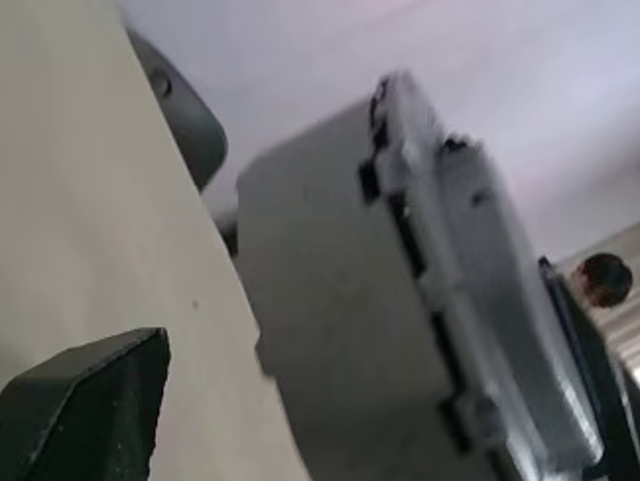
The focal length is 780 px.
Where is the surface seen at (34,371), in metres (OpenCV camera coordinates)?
(-0.030, 0.014, 0.084)

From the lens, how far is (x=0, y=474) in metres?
0.07

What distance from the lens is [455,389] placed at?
0.285ft

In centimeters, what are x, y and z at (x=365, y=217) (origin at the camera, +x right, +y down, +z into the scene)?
(0.6, -0.3, 9.5)

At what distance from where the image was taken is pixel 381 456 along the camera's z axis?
0.09m

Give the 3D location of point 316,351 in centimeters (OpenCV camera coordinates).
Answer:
(0.0, 1.3, 9.3)

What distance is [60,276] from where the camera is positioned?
0.29 meters

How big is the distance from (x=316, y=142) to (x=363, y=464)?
1.72 inches

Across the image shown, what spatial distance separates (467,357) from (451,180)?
28 millimetres

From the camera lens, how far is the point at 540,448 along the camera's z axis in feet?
0.32

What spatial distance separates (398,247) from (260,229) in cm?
2.0

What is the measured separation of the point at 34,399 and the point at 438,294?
0.04 meters

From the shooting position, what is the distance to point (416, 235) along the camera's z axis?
92 mm

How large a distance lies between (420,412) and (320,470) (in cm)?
1.5

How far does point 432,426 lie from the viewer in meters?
0.09

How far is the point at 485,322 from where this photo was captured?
0.09 meters

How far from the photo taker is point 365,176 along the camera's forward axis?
0.324 feet
